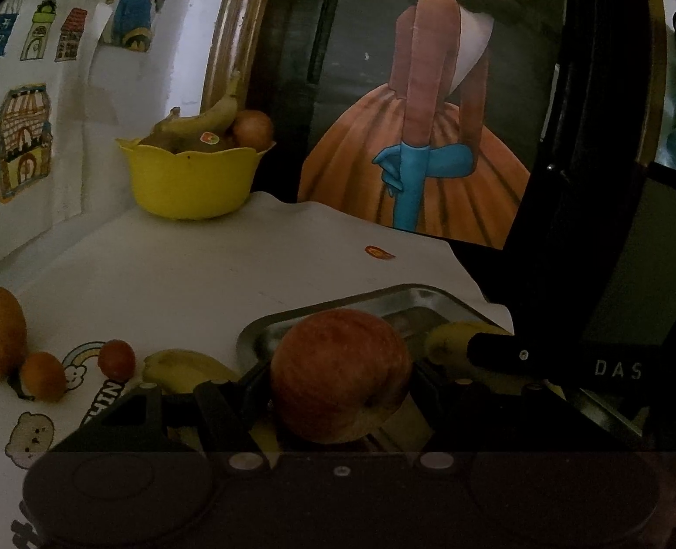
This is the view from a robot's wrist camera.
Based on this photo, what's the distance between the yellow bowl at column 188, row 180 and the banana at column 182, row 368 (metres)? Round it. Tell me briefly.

Just about 0.25 m.

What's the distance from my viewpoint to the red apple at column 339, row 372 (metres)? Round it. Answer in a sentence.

I'd say 0.11 m.

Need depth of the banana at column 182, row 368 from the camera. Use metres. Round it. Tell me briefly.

Close to 0.15 m.

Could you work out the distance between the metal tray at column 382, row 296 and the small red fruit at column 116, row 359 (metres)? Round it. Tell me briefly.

roughly 0.21 m

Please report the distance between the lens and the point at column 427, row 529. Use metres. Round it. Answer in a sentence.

It's about 0.04 m away.

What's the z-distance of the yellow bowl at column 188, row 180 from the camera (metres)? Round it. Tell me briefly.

Around 0.33 m.

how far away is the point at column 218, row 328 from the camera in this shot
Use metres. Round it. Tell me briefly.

Approximately 0.22 m.

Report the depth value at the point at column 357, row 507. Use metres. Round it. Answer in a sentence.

The point at column 357, row 507 sits about 0.04 m away.

